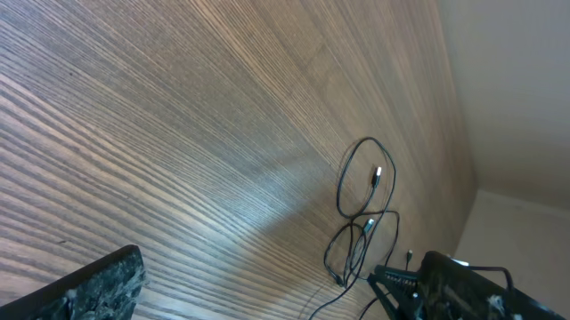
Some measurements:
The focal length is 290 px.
Tell me how far into the scene the spot at pixel 392,51 sits, measured from the camera.
=> 446 millimetres
Is the spot at pixel 357,125 less than 320 millimetres out from the lens? Yes or no?
=> no
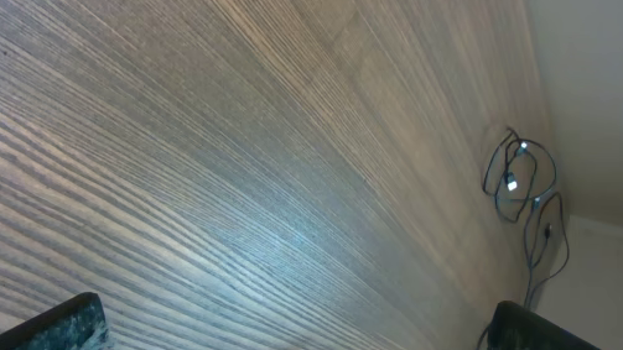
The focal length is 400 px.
Tell me how far into the scene the spot at pixel 123,40 sits, measured from the camera.
=> 215 millimetres
Is the spot at pixel 353,257 less than 200 millimetres out from the lens? Yes or no?
=> no
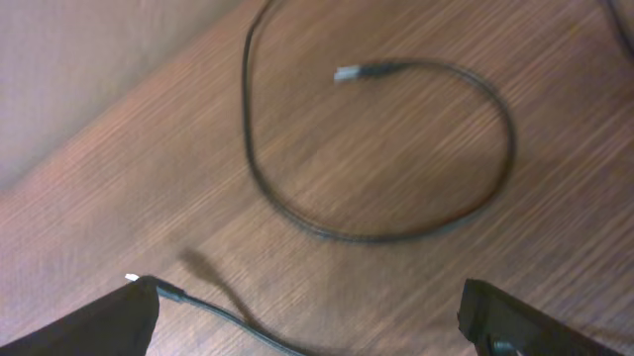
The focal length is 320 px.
Tell me how far into the scene the spot at pixel 561,260 sits, measured from the camera.
=> 142 millimetres
Is the spot at pixel 351,71 less than 130 millimetres out from the lens? Yes or no?
=> no
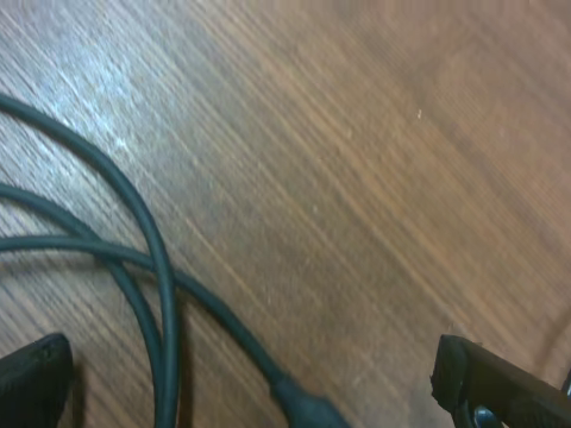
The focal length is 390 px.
Tell me how far into the scene the spot at pixel 270,240 sits, measured from the camera.
=> 121 millimetres
Is the spot at pixel 258,244 less than 200 millimetres out from the lens? Yes or no?
=> yes
